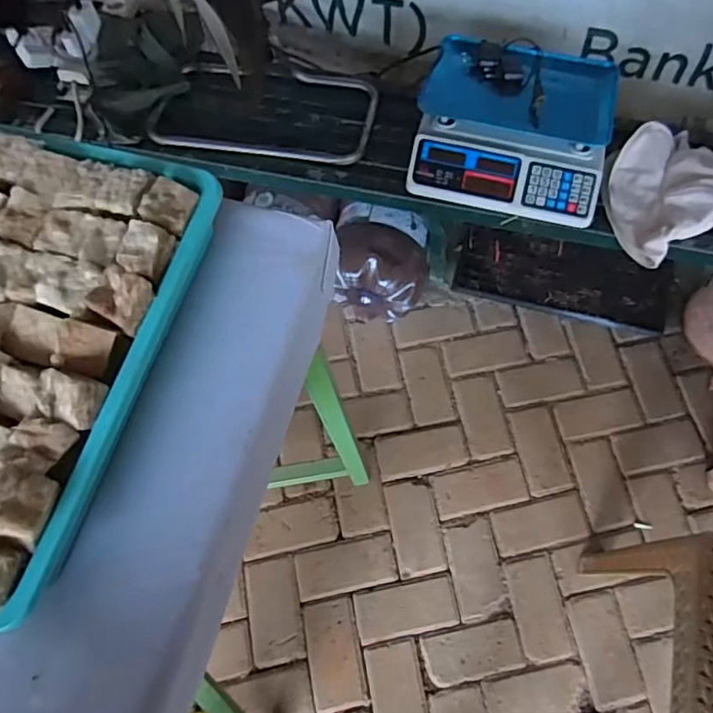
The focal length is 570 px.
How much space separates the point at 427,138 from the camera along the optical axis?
962 millimetres

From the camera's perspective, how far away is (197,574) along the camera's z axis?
0.407m

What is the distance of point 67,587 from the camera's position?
0.410 metres

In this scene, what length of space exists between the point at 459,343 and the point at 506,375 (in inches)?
5.46

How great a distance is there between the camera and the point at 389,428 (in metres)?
1.274

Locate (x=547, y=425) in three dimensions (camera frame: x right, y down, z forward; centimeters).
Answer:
(43.6, 15.7, 124.0)

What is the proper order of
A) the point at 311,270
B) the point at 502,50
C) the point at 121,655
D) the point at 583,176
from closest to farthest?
the point at 121,655, the point at 311,270, the point at 583,176, the point at 502,50

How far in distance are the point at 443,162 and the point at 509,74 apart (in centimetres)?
22.6

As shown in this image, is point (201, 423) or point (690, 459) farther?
point (690, 459)

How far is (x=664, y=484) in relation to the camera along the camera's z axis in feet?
3.778

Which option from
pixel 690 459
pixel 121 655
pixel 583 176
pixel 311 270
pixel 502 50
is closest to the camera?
pixel 121 655

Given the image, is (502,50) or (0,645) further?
(502,50)

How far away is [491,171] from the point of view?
946mm

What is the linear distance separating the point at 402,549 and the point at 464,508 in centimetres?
15.5

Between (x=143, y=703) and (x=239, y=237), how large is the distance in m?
0.349

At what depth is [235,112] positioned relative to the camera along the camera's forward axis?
1152 millimetres

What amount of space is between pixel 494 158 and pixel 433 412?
0.575 metres

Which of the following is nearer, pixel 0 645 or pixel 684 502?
pixel 0 645

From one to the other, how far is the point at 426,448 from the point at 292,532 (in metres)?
0.337

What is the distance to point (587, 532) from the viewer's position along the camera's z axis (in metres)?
1.129

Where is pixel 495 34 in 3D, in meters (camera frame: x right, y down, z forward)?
(0.298, -0.679, 1.199)

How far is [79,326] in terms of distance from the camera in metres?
0.415

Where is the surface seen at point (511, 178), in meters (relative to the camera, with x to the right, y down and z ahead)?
(0.264, -0.298, 0.939)
